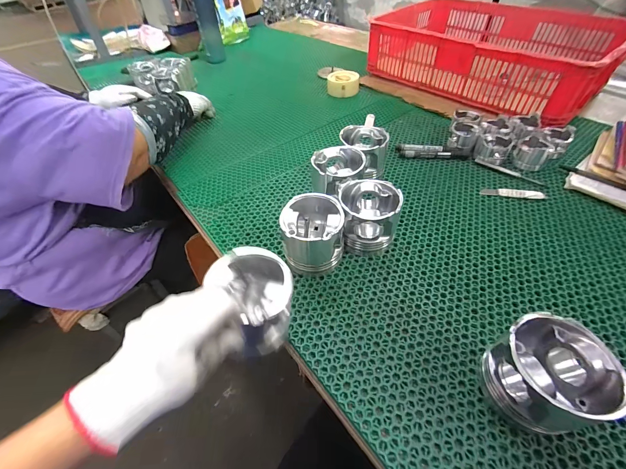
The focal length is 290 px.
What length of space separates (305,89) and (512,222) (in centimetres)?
71.2

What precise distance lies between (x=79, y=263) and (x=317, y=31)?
53.22 inches

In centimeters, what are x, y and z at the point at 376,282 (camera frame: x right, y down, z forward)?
(9.6, 7.2, 43.4)

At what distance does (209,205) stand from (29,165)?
11.42 inches

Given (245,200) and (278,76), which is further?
(278,76)

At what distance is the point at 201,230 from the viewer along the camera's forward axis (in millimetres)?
526

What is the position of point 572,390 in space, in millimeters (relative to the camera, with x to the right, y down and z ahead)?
(257, 154, 285)

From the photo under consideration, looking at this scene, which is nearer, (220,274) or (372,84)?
(220,274)

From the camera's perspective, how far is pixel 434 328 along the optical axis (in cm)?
38.3

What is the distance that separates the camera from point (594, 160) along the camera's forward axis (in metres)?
0.567

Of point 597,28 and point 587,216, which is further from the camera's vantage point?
point 597,28

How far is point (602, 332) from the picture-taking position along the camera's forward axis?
0.371 metres

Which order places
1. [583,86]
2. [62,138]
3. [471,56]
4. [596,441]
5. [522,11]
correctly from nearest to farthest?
[596,441] → [62,138] → [583,86] → [471,56] → [522,11]

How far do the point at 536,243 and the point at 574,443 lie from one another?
0.279 meters

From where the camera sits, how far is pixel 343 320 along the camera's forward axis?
39.7cm

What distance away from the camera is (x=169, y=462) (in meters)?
0.850

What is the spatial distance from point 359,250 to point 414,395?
0.217m

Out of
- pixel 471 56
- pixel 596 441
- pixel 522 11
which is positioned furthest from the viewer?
pixel 522 11

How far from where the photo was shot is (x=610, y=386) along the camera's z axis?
0.854 ft

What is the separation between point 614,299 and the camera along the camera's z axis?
397 mm

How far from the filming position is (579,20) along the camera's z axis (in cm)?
77.3

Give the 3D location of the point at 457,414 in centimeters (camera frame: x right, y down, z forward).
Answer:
(15.9, 19.8, 31.7)

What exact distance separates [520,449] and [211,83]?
1.165 m
